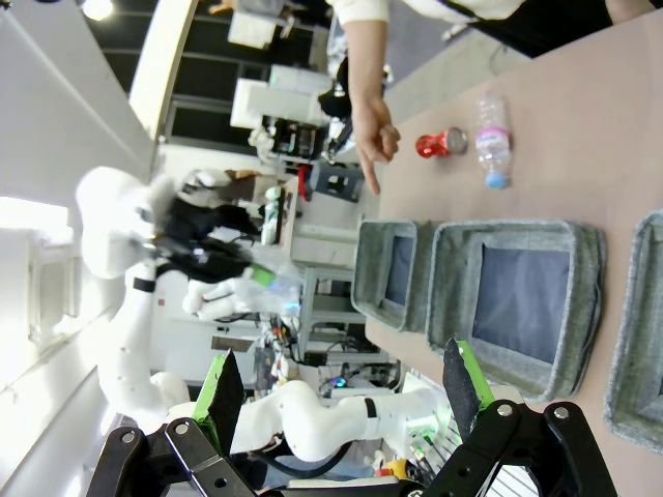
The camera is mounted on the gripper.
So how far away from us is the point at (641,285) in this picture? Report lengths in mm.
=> 298 mm
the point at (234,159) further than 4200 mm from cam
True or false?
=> true
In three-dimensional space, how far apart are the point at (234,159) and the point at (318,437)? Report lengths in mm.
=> 5357 mm
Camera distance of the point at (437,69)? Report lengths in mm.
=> 2479 mm
